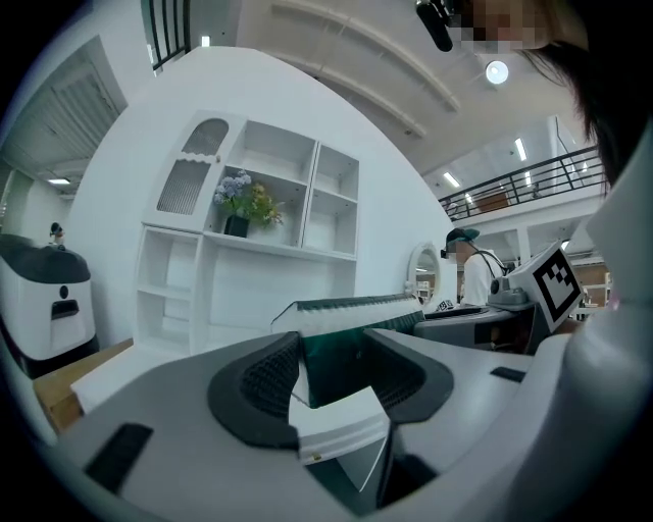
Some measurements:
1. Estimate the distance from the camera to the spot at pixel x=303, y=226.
0.67 meters
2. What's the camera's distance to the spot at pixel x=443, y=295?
1.46 meters
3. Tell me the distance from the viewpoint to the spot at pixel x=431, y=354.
0.06 meters
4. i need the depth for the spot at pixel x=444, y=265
1.52 meters
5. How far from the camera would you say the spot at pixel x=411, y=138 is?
3.98 meters
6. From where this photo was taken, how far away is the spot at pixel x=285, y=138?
0.72 meters
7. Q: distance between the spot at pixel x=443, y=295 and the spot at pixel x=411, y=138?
5.30 meters
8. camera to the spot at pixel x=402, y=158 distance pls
1.50 meters
